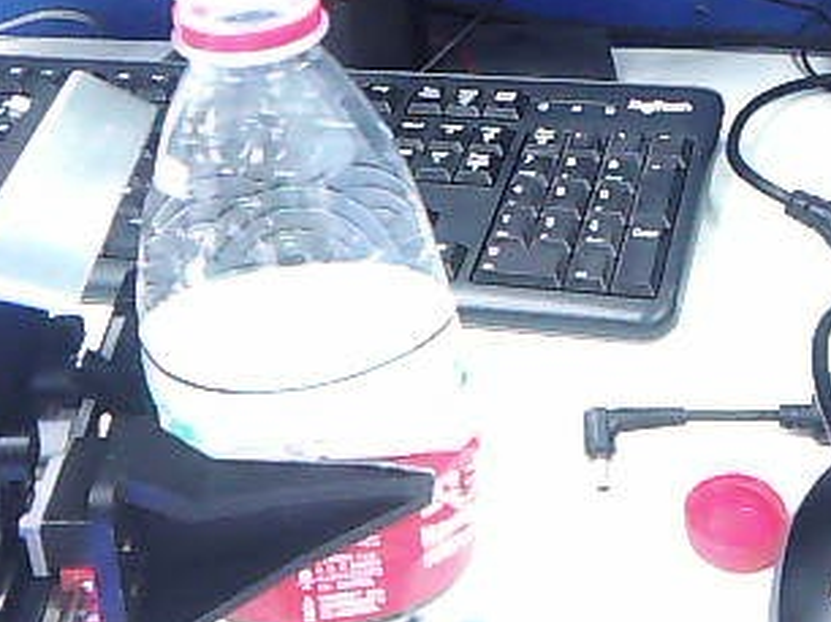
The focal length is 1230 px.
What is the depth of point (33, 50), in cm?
76.6
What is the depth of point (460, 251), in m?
0.51
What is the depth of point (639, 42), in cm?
71.1
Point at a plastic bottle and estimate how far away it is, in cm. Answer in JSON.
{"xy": [297, 311], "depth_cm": 27.4}
